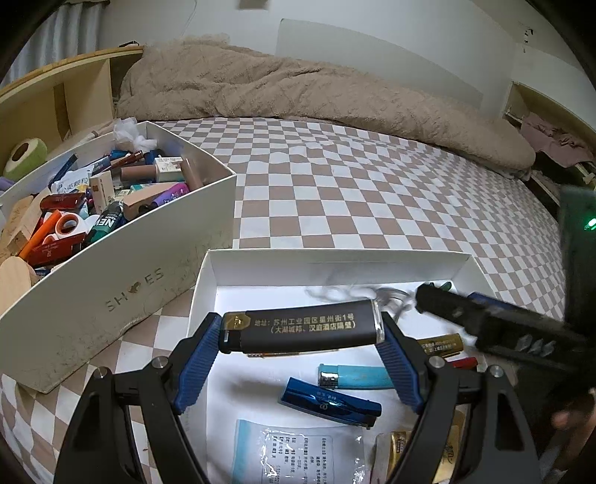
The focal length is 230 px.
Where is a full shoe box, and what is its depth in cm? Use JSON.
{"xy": [112, 276], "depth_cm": 13.2}
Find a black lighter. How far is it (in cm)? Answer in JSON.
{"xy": [306, 324], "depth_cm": 10.1}
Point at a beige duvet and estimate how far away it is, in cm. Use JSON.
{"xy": [298, 93], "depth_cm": 59.8}
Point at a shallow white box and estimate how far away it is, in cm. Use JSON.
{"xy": [335, 259], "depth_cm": 21.8}
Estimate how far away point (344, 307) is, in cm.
10.4
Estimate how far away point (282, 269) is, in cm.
21.9
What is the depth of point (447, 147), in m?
0.688
